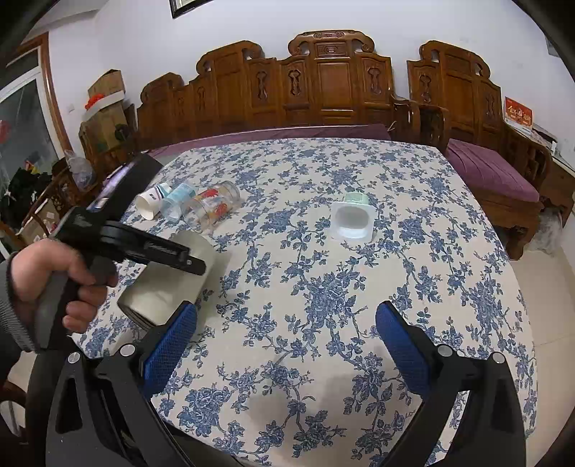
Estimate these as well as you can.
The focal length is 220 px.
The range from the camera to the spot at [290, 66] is 1.061m.
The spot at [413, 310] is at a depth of 0.228m.
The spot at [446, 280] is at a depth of 0.246m.
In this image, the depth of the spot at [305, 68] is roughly 1.048m.
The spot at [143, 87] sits 1.353m from the camera.
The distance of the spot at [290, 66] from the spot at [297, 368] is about 1.501m.
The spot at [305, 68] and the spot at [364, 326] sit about 1.425m from each other.
